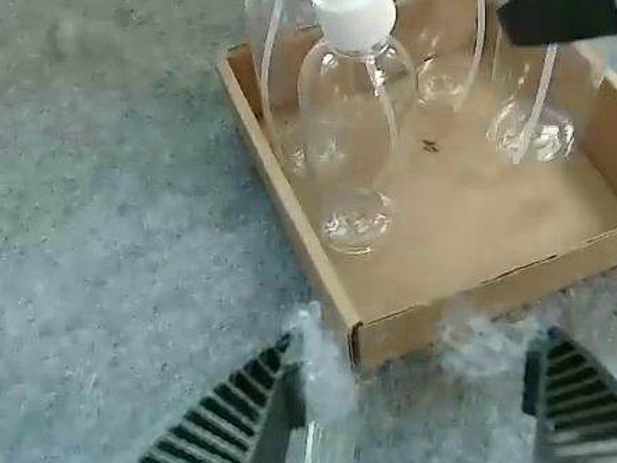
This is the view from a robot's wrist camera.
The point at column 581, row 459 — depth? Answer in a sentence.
The camera is separated from the point at column 581, row 459 by 0.093 meters.
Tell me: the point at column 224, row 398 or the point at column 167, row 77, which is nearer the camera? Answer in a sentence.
Of the point at column 224, row 398 and the point at column 167, row 77, the shallower in depth is the point at column 224, row 398.
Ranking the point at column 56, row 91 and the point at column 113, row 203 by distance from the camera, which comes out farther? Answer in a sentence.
In terms of distance to the camera, between the point at column 56, row 91 and the point at column 113, row 203 the larger belongs to the point at column 56, row 91.
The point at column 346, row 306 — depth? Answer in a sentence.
The distance between the camera and the point at column 346, row 306 comes out to 0.212 meters.
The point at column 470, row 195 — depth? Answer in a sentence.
As far as I can tell, the point at column 470, row 195 is 0.285 meters from the camera.
